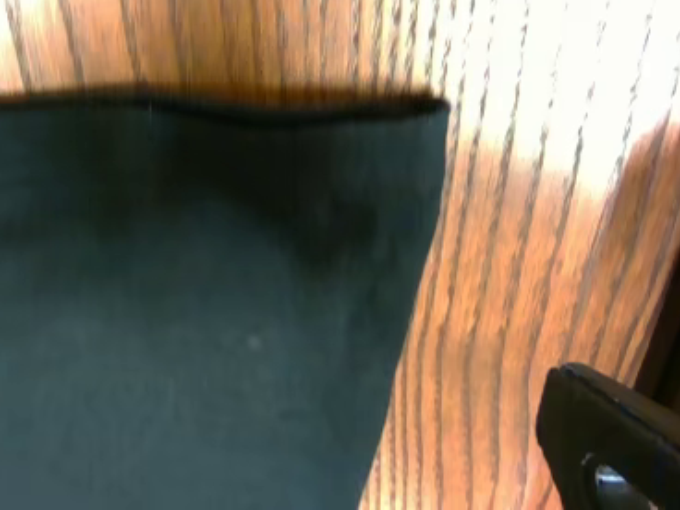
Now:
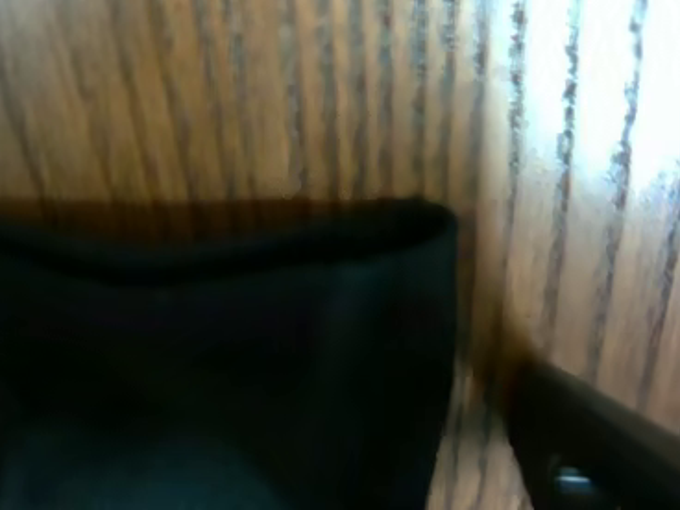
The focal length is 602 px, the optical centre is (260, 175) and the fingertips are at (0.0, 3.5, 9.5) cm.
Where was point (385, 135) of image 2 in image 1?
[409, 50]
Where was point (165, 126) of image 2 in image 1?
[272, 36]
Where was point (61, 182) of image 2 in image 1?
[198, 70]
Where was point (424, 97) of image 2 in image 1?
[434, 27]
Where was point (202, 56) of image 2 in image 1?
out of view
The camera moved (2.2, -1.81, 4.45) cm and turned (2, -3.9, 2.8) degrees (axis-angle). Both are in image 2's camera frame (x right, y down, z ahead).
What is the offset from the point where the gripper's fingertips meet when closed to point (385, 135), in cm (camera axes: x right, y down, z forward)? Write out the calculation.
Same point in image 1: (409, 50)
Lens distortion: small
With the camera's turn undone = (409, 50) rotated by (-2, 3.9, -2.8) degrees = (446, 61)
Parallax in y = 61 − 135 = -74 px
Pixels from centre = 61 − 175 = -114 px
Depth = (focal length × move down − pixels from centre × move ahead) ÷ parallax = (602 × (-1.81) − (-114) × 4.45) ÷ (-74) = (-1089.62 − (-507.3)) ÷ (-74) = -582.32 ÷ (-74) = 7.9 cm
Right of the camera = (x − centre x) × depth ÷ focal length = (385 − 260) × 7.9 ÷ 602 = 1.6 cm
Down from the camera = (y − centre y) × depth ÷ focal length = (135 − 175) × 7.9 ÷ 602 = -0.5 cm
Offset = (right, down, depth) − fingertips = (1.6, -0.5, 7.9) − (0.0, 3.5, 9.5) = (1.6, -4.0, -1.6) cm
Would closing now pinch that exact spot? no
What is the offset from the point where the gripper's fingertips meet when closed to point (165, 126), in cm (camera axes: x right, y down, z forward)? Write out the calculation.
Same point in image 1: (272, 36)
Lens distortion: small
With the camera's turn undone = (272, 36) rotated by (-2, 3.9, -2.8) degrees = (307, 56)
Parallax in x = 307 − 165 = 142 px
Pixels from centre = 307 − 260 = 47 px
Depth = (focal length × move right − pixels from centre × move ahead) ÷ parallax = (602 × 2.2 − 47 × 4.45) ÷ 142 = (1324.4 − 209.15) ÷ 142 = 1115.25 ÷ 142 = 7.9 cm
Right of the camera = (x − centre x) × depth ÷ focal length = (165 − 260) × 7.9 ÷ 602 = -1.2 cm
Down from the camera = (y − centre y) × depth ÷ focal length = (126 − 175) × 7.9 ÷ 602 = -0.6 cm
Offset = (right, down, depth) − fingertips = (-1.2, -0.6, 7.9) − (0.0, 3.5, 9.5) = (-1.2, -4.1, -1.6) cm
Would closing now pinch that exact spot? no
